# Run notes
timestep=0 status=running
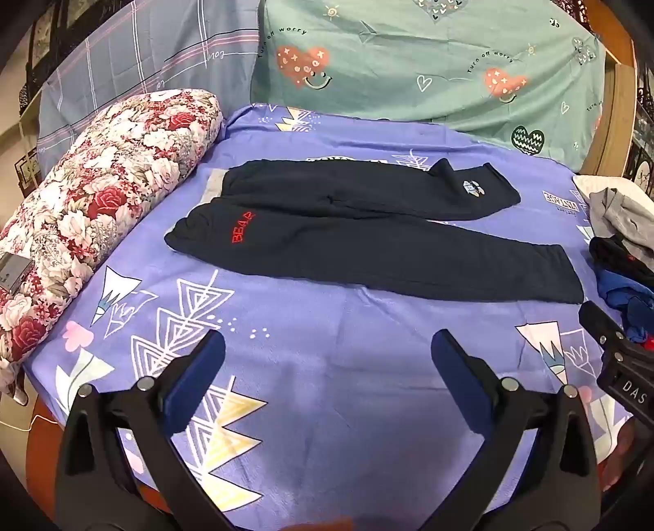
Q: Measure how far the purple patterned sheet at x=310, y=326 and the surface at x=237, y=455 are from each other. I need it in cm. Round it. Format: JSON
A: {"answer_cm": 15}
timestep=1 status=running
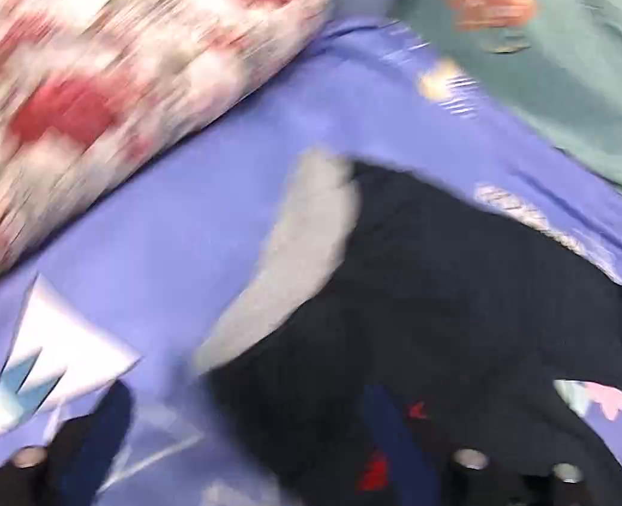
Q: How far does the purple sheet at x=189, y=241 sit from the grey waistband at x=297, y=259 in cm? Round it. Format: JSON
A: {"answer_cm": 8}
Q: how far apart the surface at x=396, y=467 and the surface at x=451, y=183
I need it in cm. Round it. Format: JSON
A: {"answer_cm": 35}
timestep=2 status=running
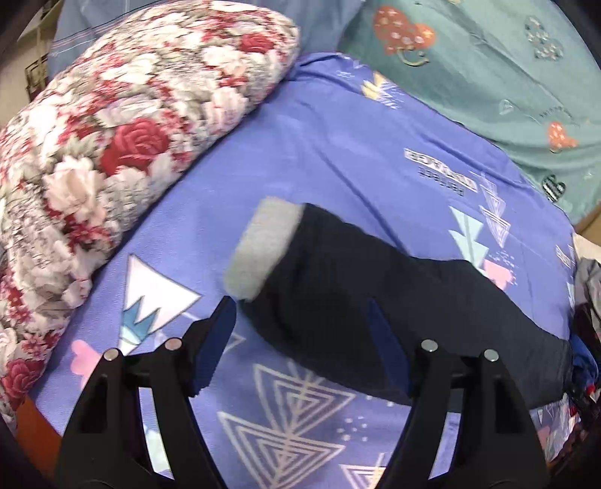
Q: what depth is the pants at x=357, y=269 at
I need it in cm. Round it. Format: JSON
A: {"answer_cm": 21}
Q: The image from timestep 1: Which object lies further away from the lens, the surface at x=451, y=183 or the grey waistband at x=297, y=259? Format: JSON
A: {"answer": "surface at x=451, y=183"}
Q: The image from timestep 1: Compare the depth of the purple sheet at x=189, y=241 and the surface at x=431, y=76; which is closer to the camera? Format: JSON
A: {"answer": "purple sheet at x=189, y=241"}
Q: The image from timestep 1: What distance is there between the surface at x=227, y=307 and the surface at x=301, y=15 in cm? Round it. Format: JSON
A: {"answer_cm": 36}
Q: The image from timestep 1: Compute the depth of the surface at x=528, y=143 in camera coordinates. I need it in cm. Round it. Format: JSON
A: {"answer_cm": 51}
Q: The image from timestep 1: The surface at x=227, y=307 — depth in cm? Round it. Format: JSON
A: {"answer_cm": 22}
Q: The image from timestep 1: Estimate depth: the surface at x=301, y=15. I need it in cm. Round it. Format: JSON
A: {"answer_cm": 38}
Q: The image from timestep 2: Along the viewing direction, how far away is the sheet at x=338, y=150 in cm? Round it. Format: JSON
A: {"answer_cm": 34}
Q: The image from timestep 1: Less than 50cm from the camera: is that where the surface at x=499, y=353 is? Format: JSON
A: {"answer": true}
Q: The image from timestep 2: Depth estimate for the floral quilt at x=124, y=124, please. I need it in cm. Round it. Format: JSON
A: {"answer_cm": 16}
